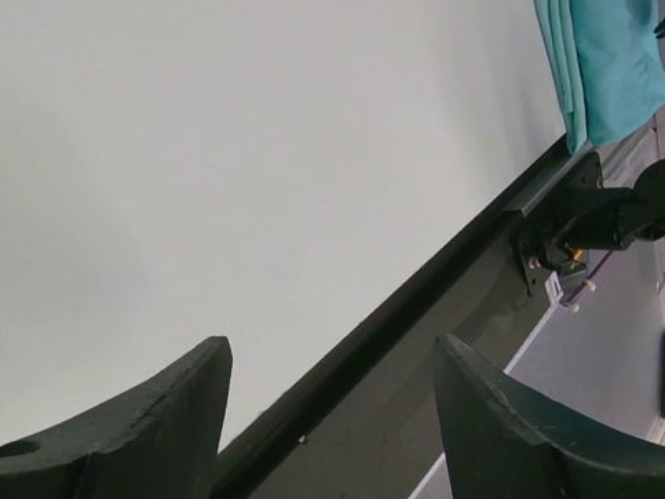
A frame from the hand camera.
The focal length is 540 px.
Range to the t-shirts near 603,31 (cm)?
about 53.3 cm
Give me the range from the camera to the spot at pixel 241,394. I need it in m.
about 0.312 m
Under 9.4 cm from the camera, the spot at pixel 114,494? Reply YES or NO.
YES
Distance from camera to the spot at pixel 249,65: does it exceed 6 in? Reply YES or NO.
YES
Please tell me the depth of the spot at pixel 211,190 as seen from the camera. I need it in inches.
about 11.6 in
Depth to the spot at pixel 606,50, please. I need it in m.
about 0.539 m
